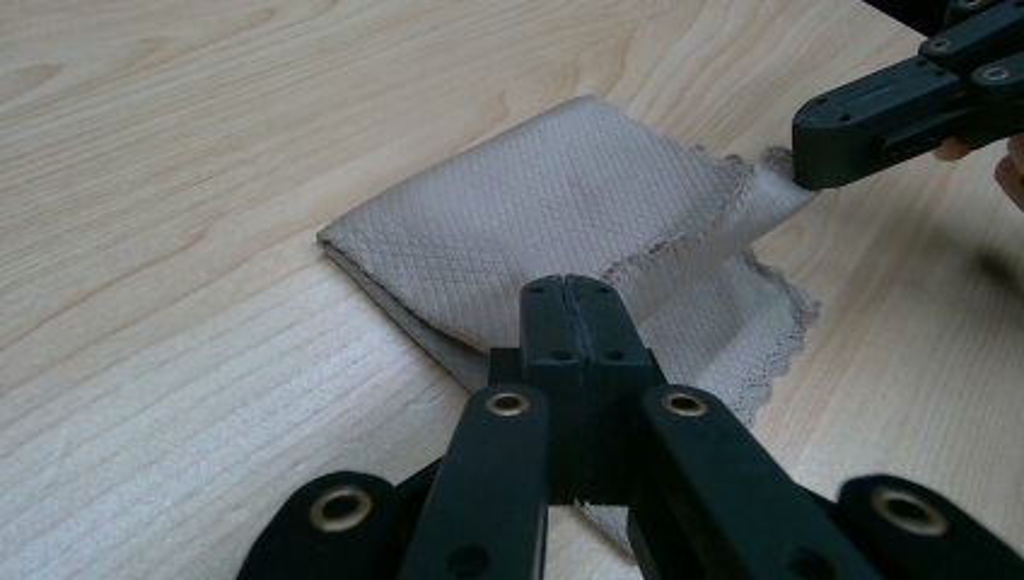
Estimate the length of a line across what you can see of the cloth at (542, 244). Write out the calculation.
Physical span ≈ 16.1 cm
Edge pixels: (338, 219), (779, 273)
Span in the image = √((779 − 338)² + (273 − 219)²) = 444 px
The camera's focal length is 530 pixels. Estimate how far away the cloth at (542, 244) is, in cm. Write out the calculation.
Distance = focal length × physical span ÷ span in the image = 530 × 16.1 ÷ 444 = 19.2 cm
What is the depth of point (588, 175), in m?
0.19
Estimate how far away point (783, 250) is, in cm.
21.4
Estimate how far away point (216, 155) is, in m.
0.18
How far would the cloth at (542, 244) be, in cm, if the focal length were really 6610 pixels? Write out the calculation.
Distance = focal length × physical span ÷ span in the image = 6610 × 16.1 ÷ 444 = 239.7 cm
